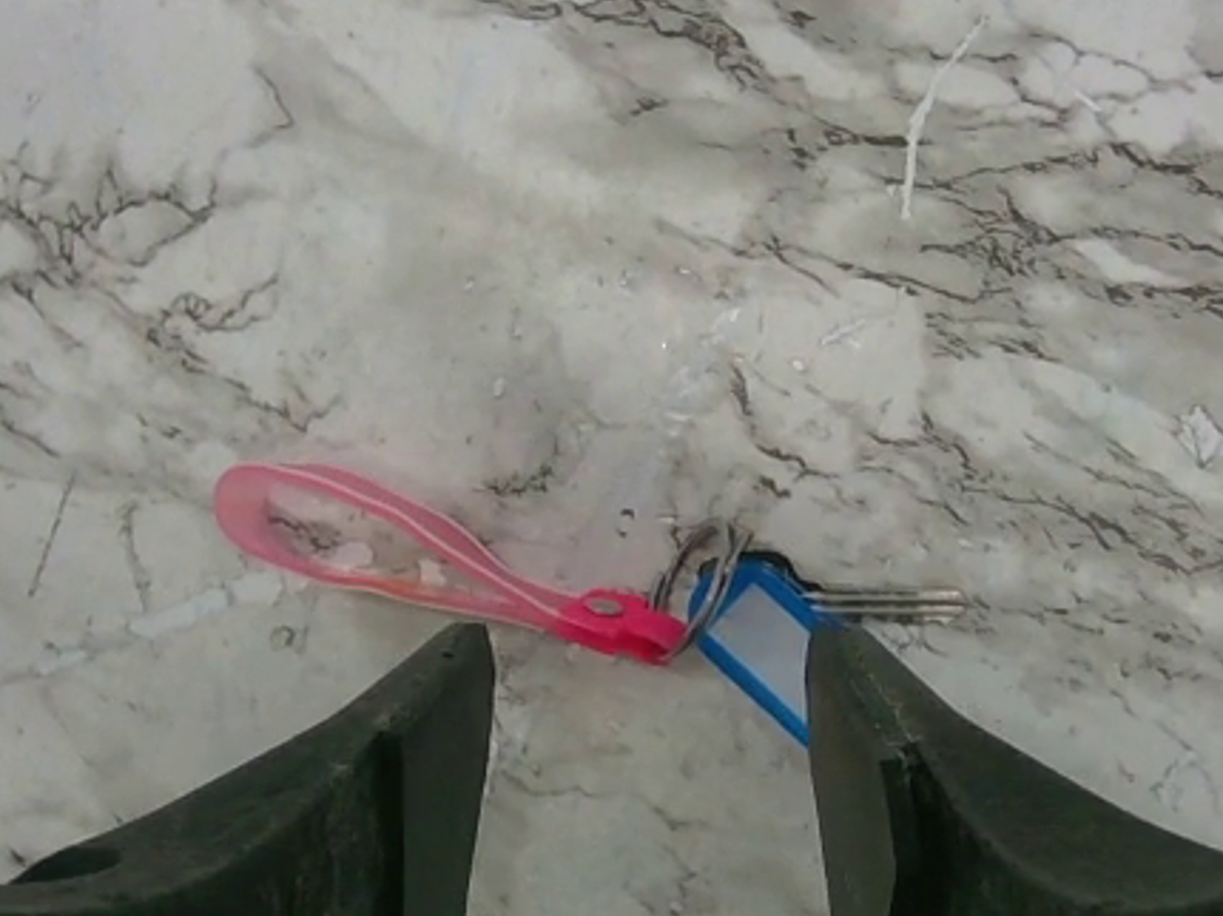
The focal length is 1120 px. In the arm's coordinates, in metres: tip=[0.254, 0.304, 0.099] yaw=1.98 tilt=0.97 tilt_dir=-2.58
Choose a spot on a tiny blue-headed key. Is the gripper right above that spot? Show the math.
Tiny blue-headed key: pixel (766, 618)
Going straight down, the gripper lands at: (746, 624)
Offset right in the image ~ 0.004 m
Offset up in the image ~ 0.002 m
Image right, in the arm's axes = (cos(yaw), sin(yaw)) = (cos(1.98), sin(1.98)) = (-0.398, 0.917)
Image up, in the arm's axes = (-sin(yaw), cos(yaw)) = (-0.917, -0.398)
Move = offset right * image right + offset up * image up = 0.004 * (-0.398, 0.917) + 0.002 * (-0.917, -0.398) = (-0.003, 0.003) m
New position = tip + move = (0.254, 0.304) + (-0.003, 0.003) = (0.251, 0.307) m
Length of the move = sqrt((-0.003)**2 + 0.003**2) = 0.004 m
Lined up (within 0.02 m)? 0.004 < 0.02, so yes
